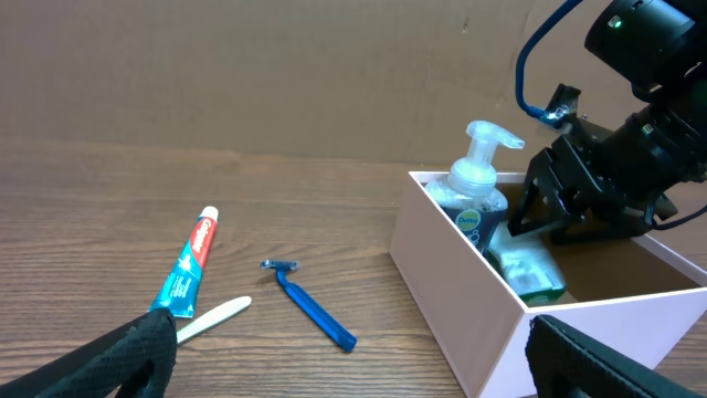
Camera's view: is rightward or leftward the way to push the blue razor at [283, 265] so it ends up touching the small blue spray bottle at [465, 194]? rightward
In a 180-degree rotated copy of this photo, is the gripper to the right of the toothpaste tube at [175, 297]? no
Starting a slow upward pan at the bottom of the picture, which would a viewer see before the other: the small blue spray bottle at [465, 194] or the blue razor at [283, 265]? the blue razor
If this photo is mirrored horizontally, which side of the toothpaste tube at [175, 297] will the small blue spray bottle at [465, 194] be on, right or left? left
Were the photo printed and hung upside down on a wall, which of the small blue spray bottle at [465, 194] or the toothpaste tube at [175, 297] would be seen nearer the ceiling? the toothpaste tube
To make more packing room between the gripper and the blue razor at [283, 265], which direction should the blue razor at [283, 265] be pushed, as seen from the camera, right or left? left
